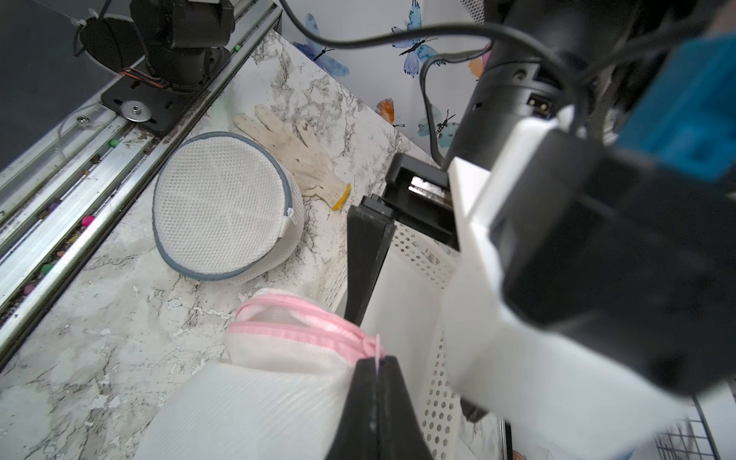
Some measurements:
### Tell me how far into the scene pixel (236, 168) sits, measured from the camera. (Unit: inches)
about 12.2 in

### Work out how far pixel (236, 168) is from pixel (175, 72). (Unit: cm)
about 16.5 cm

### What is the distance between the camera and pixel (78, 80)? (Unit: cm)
about 30.5 cm

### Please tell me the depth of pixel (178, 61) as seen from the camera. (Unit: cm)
about 33.2 cm

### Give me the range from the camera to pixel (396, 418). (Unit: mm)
about 67 mm

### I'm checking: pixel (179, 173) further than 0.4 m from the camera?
no

